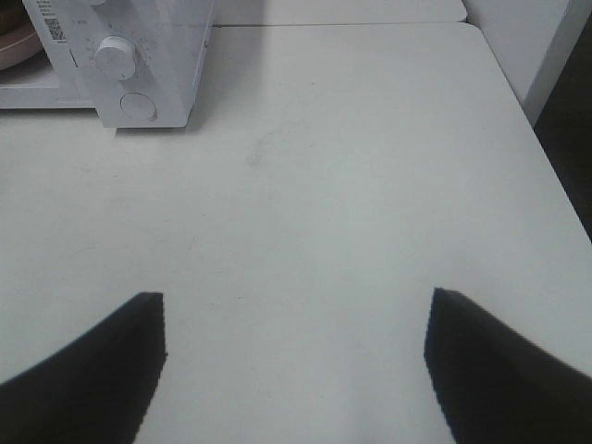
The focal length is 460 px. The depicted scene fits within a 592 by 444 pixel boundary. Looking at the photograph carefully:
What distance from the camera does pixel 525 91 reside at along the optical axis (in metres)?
0.588

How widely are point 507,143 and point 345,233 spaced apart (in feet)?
0.764

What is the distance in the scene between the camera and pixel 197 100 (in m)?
0.587

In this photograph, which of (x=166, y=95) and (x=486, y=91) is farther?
(x=486, y=91)

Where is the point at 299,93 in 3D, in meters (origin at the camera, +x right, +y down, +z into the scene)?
(0.004, -0.142, 0.596)

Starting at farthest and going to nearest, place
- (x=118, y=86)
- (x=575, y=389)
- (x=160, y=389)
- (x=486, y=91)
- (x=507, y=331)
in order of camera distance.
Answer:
(x=486, y=91), (x=118, y=86), (x=160, y=389), (x=507, y=331), (x=575, y=389)

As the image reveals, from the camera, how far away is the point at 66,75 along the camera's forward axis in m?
0.475

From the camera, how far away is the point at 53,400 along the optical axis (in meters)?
0.070

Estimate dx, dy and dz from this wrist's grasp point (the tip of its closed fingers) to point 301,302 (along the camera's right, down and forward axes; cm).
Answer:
(0.4, 5.4, 28.1)

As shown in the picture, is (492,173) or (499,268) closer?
(499,268)

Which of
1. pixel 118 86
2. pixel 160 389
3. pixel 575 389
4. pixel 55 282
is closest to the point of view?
pixel 575 389

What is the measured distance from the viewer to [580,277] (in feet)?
1.368

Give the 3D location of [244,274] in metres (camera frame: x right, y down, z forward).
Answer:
(-0.047, 0.065, 0.421)

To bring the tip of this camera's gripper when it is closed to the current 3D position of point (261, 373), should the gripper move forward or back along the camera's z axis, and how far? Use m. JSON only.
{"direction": "forward", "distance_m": 0.241}

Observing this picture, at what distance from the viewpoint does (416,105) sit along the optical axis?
1.900 feet

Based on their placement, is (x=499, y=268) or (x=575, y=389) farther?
(x=499, y=268)

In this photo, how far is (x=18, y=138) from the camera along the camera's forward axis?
1.777 ft

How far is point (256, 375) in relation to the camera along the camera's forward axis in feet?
1.185

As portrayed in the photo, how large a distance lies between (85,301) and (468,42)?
0.601m

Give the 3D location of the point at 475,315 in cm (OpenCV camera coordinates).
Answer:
(3.9, 2.4, 10.0)

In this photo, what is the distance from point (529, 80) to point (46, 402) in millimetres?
633

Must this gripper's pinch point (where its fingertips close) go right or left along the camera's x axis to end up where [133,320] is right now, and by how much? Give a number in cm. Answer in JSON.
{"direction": "left", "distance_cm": 3.5}

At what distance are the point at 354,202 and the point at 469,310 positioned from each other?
374 mm

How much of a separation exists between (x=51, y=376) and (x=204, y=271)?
35.0 centimetres

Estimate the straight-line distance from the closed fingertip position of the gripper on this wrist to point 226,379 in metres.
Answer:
0.266

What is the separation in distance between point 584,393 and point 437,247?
1.235 ft

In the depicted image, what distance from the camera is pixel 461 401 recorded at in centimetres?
10.2
